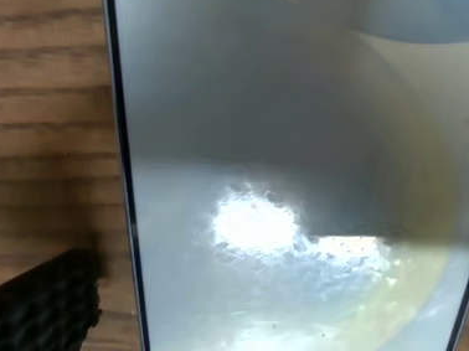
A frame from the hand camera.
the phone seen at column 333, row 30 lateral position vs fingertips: 0.8 cm to the right
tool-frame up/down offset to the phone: 5.6 cm up
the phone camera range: 7.1 cm
